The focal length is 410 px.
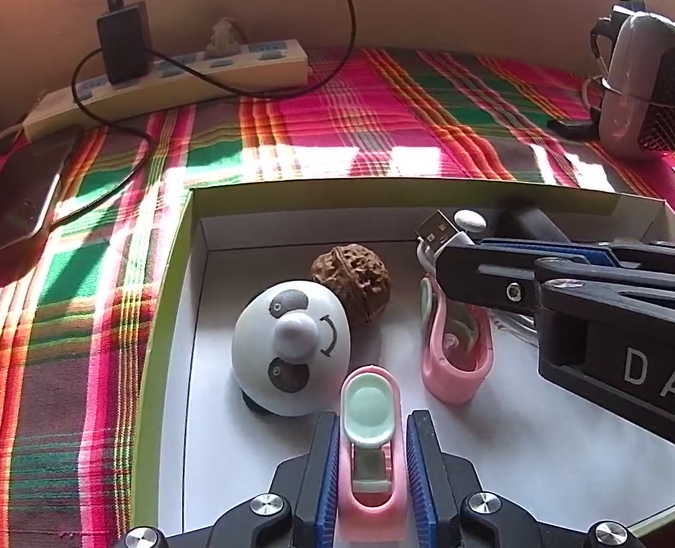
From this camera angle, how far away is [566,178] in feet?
0.806

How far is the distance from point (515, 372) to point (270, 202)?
0.116 metres

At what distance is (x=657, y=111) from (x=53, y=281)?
0.413 meters

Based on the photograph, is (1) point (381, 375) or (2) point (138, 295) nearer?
(1) point (381, 375)

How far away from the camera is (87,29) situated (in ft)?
1.072

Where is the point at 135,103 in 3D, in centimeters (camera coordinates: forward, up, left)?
(29.0, 14.2, 16.6)

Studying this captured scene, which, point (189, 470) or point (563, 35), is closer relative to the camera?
point (189, 470)

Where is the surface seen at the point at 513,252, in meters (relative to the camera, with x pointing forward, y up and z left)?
(0.109, 0.007, -0.049)

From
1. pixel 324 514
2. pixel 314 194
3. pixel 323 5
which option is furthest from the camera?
pixel 323 5

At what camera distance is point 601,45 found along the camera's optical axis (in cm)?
28.2

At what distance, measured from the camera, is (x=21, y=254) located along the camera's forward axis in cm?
17.7

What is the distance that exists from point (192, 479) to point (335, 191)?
11.7 centimetres

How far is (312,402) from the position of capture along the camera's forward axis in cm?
12.1

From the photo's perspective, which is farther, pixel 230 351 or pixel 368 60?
pixel 368 60

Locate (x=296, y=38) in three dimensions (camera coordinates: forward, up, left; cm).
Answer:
(40.0, 25.8, 4.9)

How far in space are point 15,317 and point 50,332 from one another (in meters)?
0.029

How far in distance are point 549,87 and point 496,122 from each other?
16.7 cm

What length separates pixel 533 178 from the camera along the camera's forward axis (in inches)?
9.46

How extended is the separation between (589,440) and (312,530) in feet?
0.364

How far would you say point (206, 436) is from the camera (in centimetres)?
12.3

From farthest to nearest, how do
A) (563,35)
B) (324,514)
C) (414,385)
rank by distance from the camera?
(563,35), (414,385), (324,514)

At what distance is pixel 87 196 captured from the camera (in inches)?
8.66

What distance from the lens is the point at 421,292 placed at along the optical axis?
152 millimetres
